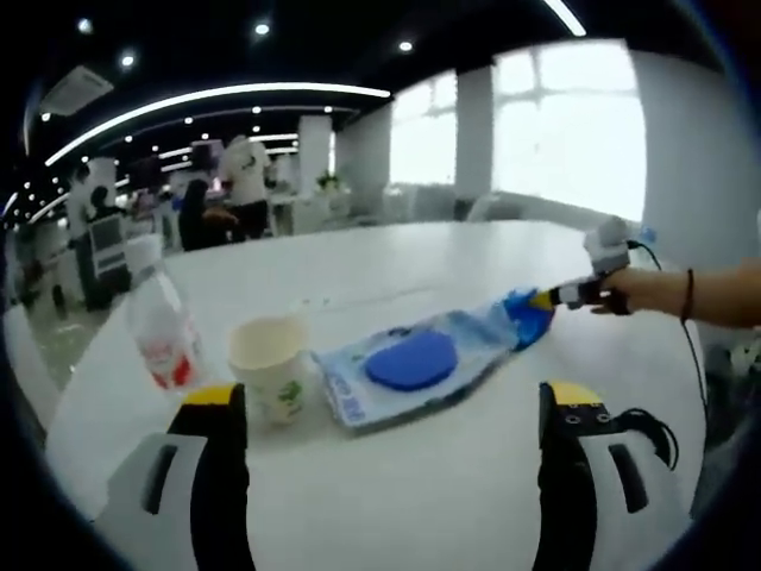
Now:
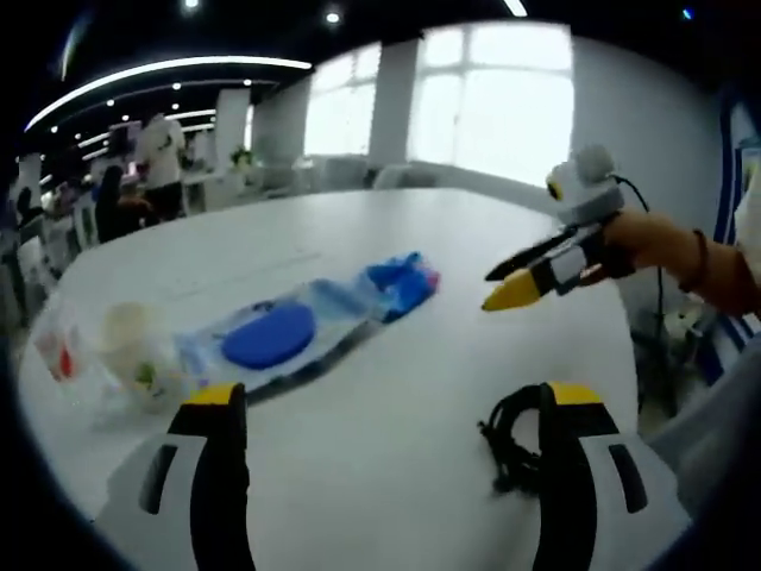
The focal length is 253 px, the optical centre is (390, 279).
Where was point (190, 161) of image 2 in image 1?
[273, 182]
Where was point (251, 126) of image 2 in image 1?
[334, 152]
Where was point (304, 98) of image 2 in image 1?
[386, 126]
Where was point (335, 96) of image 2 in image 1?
[417, 125]
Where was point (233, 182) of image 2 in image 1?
[321, 206]
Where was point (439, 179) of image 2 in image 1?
[525, 210]
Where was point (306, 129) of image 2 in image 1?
[390, 157]
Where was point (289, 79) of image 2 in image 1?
[369, 107]
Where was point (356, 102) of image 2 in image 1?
[438, 131]
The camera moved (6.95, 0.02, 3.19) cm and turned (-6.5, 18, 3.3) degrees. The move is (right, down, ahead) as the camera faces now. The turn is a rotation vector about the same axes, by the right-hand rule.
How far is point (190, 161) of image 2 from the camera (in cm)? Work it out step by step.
In image 1: (273, 182)
Lens distortion: too large to triangulate
Depth ≈ 333.6 cm
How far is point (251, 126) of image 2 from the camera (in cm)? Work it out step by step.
In image 1: (334, 152)
Lens distortion: too large to triangulate
Depth ≈ 456.1 cm
